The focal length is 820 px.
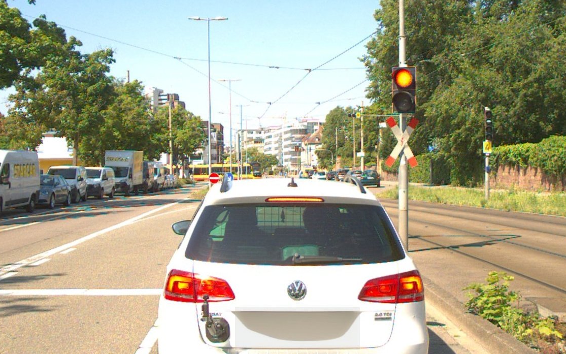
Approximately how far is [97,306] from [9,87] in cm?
3381

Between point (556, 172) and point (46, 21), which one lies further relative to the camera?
point (556, 172)

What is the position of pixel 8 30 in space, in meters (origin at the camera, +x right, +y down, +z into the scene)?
(-11.62, -5.93, 34.61)

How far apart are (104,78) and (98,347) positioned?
2000 inches

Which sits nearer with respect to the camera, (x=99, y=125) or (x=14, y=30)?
(x=14, y=30)

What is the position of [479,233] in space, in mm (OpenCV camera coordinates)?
(4190, 1140, 17489)

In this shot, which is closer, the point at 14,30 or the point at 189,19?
the point at 14,30

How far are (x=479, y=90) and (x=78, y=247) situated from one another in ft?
131

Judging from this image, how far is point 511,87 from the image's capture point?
51.9m

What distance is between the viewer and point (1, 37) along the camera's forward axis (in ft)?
104

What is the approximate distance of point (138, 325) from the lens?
26.6 ft

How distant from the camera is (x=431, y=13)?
57108mm

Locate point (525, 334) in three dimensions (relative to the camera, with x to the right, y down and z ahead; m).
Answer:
(2.11, 1.31, 7.16)

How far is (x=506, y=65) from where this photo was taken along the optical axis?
1994 inches

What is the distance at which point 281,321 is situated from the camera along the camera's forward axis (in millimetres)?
4703

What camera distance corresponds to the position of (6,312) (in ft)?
28.9

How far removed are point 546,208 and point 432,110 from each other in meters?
29.9

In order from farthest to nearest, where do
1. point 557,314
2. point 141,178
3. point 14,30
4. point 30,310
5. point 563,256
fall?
point 141,178, point 14,30, point 563,256, point 30,310, point 557,314

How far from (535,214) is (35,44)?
20.2 meters

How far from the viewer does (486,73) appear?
2071 inches

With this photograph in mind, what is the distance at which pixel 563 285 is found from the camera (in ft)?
31.6

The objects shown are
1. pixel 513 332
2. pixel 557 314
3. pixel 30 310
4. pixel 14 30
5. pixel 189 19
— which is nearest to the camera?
pixel 513 332

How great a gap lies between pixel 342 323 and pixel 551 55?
4872 cm
